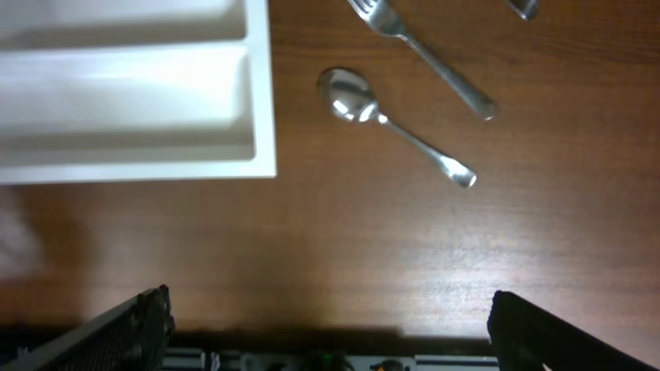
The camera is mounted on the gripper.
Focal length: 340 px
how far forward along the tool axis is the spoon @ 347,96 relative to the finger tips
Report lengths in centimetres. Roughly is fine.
approximately 27 cm
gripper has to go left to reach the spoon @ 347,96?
no
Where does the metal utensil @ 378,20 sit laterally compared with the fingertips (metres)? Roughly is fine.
right: 0.05 m
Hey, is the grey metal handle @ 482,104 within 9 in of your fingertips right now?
no
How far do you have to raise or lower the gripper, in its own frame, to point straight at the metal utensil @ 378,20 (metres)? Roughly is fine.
up: 0.08 m
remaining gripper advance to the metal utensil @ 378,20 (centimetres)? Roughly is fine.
approximately 29 cm
